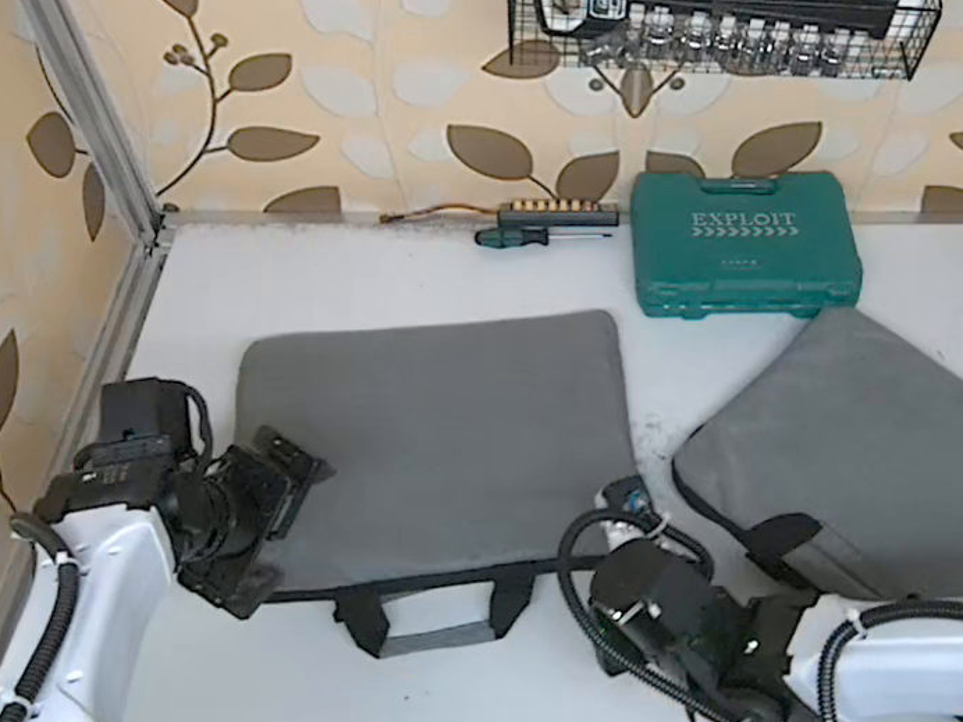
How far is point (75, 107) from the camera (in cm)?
112.4
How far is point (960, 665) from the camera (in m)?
0.526
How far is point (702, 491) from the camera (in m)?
0.965
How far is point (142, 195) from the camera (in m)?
1.230
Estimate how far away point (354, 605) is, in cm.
91.9
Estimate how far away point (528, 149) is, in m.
1.197
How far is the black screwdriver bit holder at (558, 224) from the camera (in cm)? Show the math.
Opposite edges: (493, 224), (622, 224)
Actual size ~ 15.3 cm
Size in pixels = 622 - 493 = 129 px
Focal length ~ 1020 px
Depth = focal length * actual size / size in pixels = 1020 * 15.3 / 129 = 121.0 cm
